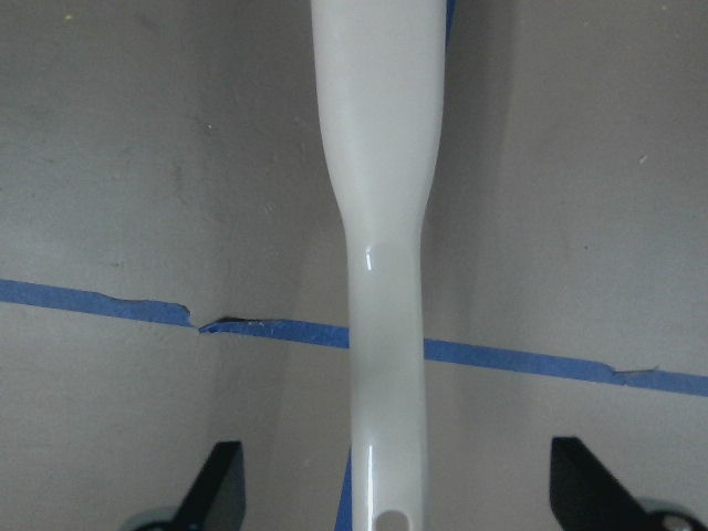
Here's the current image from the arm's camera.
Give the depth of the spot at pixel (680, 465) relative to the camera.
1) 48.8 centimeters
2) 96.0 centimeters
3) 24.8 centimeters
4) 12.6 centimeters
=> 3)
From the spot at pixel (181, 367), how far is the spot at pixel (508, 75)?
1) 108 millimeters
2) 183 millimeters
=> 2)
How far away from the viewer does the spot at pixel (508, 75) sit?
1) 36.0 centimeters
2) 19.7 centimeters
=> 2)
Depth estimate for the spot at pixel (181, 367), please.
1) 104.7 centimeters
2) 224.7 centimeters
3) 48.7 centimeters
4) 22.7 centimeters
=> 4)
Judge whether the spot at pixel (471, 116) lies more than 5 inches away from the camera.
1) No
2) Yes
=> 2)
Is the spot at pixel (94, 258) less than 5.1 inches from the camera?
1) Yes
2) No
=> 2)
